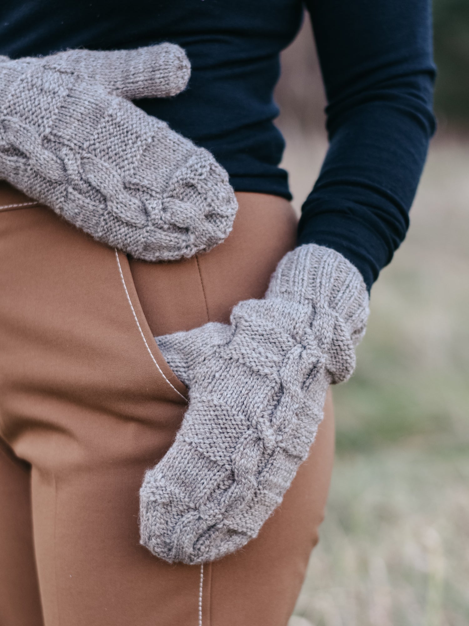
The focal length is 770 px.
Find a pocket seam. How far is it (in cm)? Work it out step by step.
Position in the image: (140, 326)
Endpoints: (113, 249), (185, 400)
Size in the image = sqrt((185 - 113)**2 + (400 - 249)**2) = 167 px
Real size ~ 12.0 cm
Depth = focal length * real size / size in the image = 770 * 12.0 / 167 = 55.3 cm
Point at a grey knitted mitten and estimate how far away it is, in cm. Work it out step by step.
Position in the image: (250, 407)
Endpoints: (165, 559), (335, 251)
Size in the image = sqrt((335 - 165)**2 + (559 - 251)**2) = 352 px
Real size ~ 24.4 cm
Depth = focal length * real size / size in the image = 770 * 24.4 / 352 = 53.4 cm
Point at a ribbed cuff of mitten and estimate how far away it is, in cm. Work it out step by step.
Position in the image: (323, 284)
Endpoints: (282, 259), (367, 313)
Size in the image = sqrt((367 - 282)**2 + (313 - 259)**2) = 101 px
Real size ~ 7.5 cm
Depth = focal length * real size / size in the image = 770 * 7.5 / 101 = 57.2 cm
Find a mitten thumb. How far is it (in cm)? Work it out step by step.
Position in the image: (131, 69)
Endpoints: (46, 61), (189, 74)
Size in the image = sqrt((189 - 46)**2 + (74 - 61)**2) = 144 px
Real size ~ 10.4 cm
Depth = focal length * real size / size in the image = 770 * 10.4 / 144 = 55.6 cm
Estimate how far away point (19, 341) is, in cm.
57.6
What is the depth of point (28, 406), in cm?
57.6
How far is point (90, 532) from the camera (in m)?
0.545
